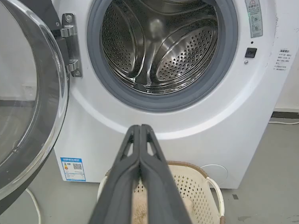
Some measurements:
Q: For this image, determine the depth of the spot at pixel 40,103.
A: about 0.342 meters
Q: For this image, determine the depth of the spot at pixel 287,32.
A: about 0.403 meters
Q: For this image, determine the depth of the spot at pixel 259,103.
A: about 0.487 meters
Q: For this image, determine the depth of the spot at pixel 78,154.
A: about 0.583 meters
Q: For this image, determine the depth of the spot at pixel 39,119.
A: about 0.345 meters
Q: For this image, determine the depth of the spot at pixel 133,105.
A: about 0.521 meters
